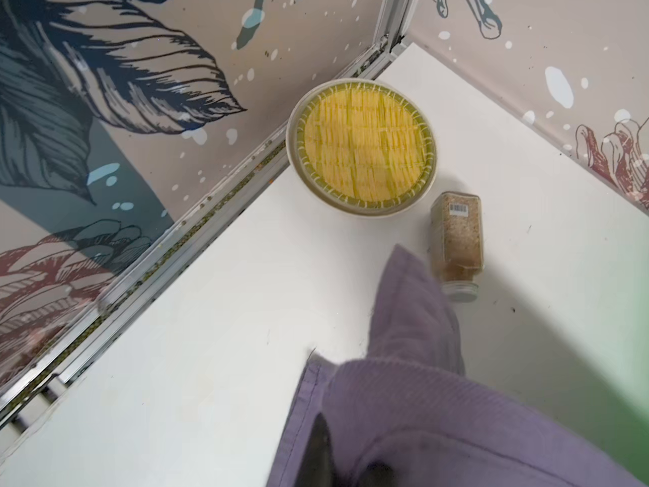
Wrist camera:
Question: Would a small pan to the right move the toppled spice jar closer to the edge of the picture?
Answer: no

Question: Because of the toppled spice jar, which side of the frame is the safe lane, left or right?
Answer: left

